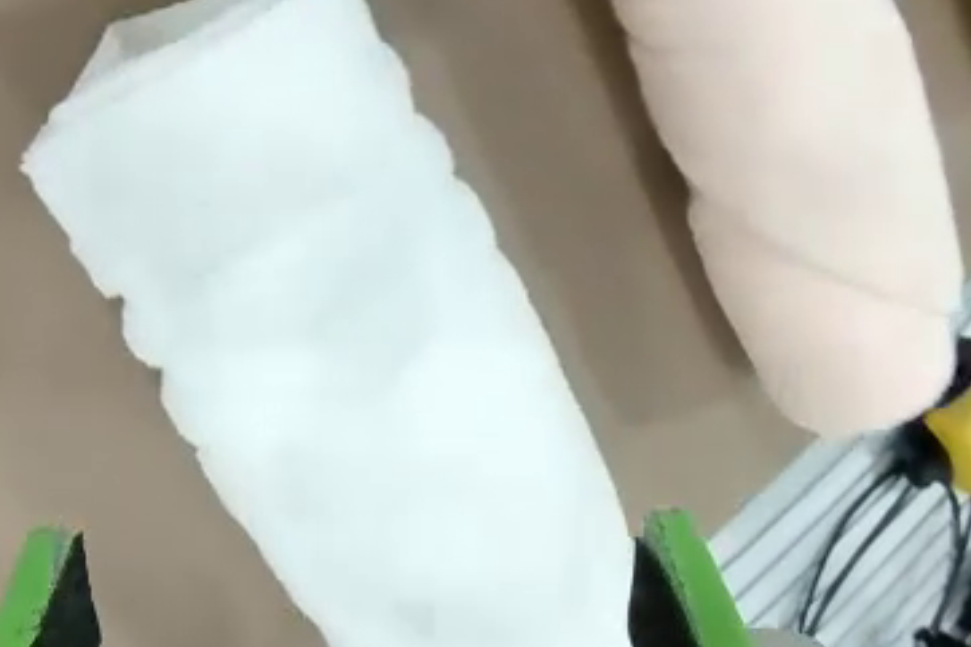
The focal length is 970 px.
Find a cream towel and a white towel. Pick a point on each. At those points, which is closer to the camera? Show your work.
Cream towel: at (768, 41), depth ≈ 23.5 cm
White towel: at (245, 178), depth ≈ 18.7 cm
Comparison: 18.7 < 23.5
Answer: white towel
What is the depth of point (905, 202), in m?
0.247
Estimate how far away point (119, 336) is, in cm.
24.7
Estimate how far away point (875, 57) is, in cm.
23.7
